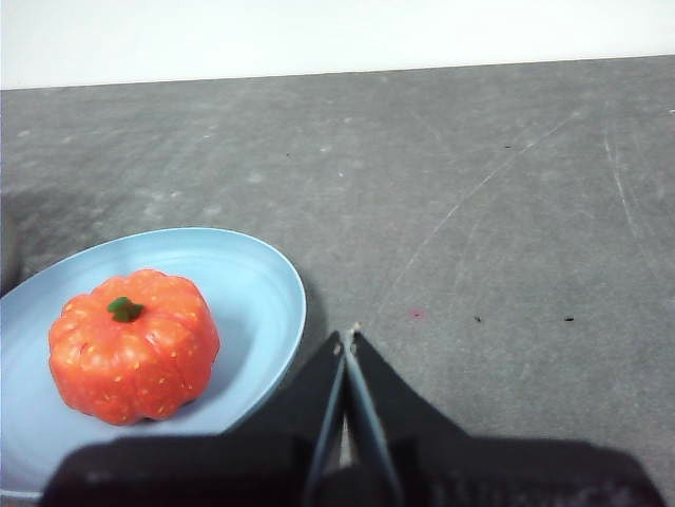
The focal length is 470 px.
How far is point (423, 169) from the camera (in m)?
0.452
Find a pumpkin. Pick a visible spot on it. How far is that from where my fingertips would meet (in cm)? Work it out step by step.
Where the fingertips would meet: at (345, 343), depth ≈ 13.4 cm
Pumpkin: at (134, 343), depth ≈ 22.1 cm
Forward = object depth - fingertip depth = 22.1 - 13.4 = 8.7 cm
Right of the fingertips ≈ -9.8 cm
Down from the fingertips ≈ 1.6 cm
Distance = sqrt(forward^2 + right^2 + down^2) = sqrt(8.7^2 + (-9.8)^2 + 1.6^2) = 13.2 cm
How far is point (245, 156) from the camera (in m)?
0.507
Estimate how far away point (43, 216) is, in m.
0.436
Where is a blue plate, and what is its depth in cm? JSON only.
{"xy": [249, 284], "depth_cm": 32.7}
